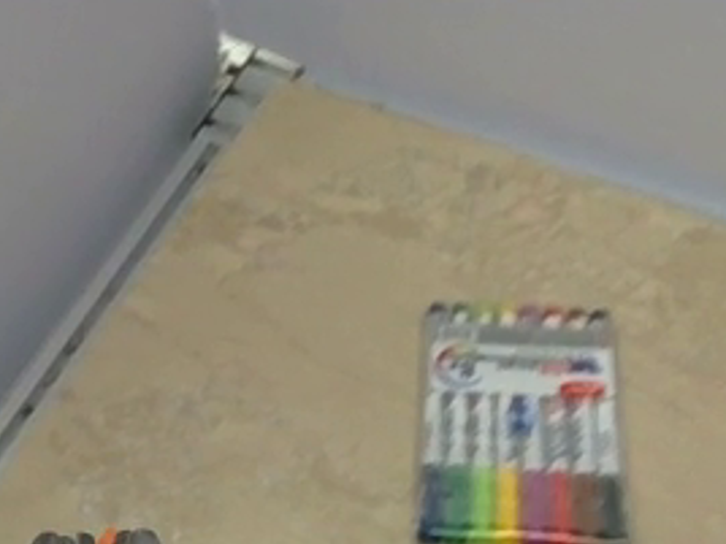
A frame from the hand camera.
* **camera-to-pixel x=82, y=518 distance:** 593 mm.
* **depth of pixel x=296, y=58:** 786 mm.
* **pixel x=88, y=77 camera distance:** 659 mm.
* **lens-to-pixel x=255, y=258 distance:** 691 mm.
* **range pixel x=247, y=485 to pixel x=44, y=158:** 217 mm.
* **depth of pixel x=44, y=158:** 645 mm.
